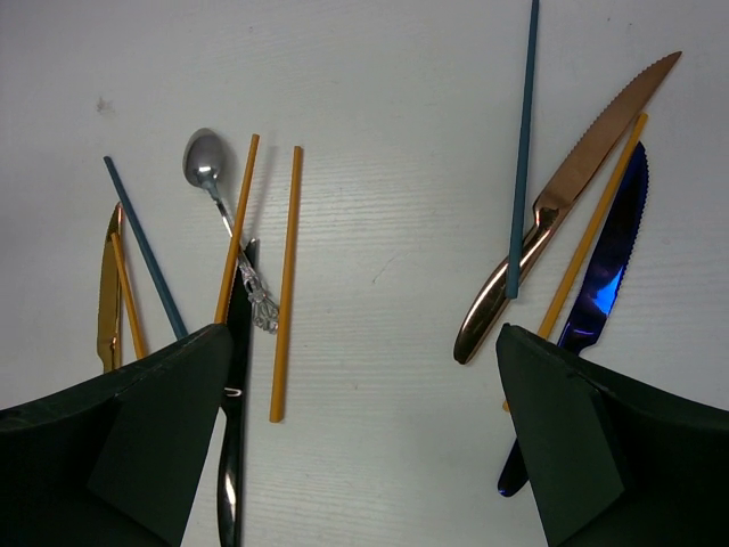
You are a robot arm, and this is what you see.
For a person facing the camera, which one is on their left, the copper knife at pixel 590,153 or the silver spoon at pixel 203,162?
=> the copper knife
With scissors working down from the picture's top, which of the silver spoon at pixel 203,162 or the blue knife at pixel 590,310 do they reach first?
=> the silver spoon
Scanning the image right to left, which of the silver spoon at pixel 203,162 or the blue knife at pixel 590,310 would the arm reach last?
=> the silver spoon
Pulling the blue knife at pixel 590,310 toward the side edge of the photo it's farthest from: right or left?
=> left
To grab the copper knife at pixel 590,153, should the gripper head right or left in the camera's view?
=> right
